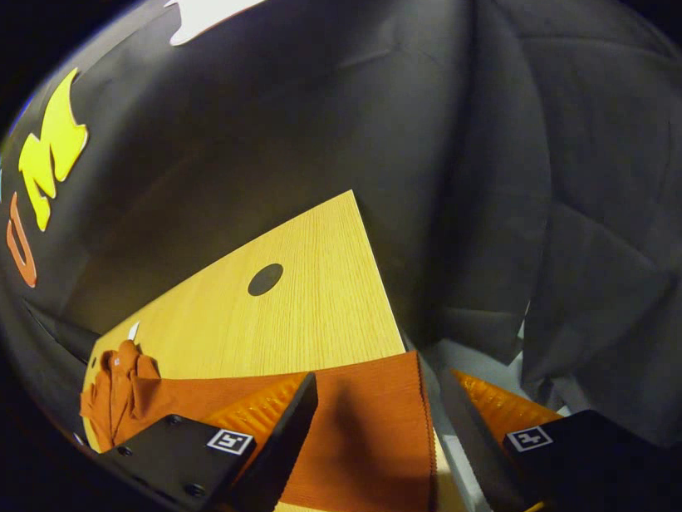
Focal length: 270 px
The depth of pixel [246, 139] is 13 in.
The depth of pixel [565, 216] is 13 in.
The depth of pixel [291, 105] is 12 in.
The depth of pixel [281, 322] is 9 in.
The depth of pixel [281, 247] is 14 in.
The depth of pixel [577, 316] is 14 in.
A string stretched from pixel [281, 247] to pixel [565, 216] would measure 18 in.
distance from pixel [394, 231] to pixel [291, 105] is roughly 11 in
